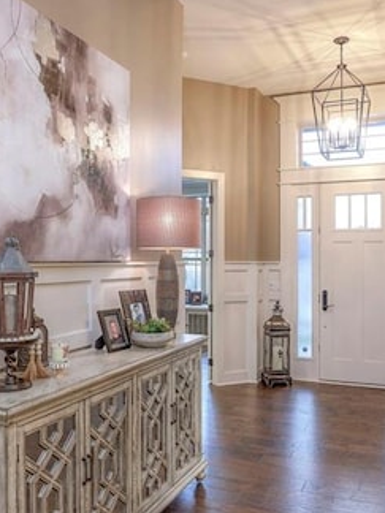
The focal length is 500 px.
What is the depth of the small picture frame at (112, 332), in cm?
261.1
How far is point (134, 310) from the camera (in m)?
2.88
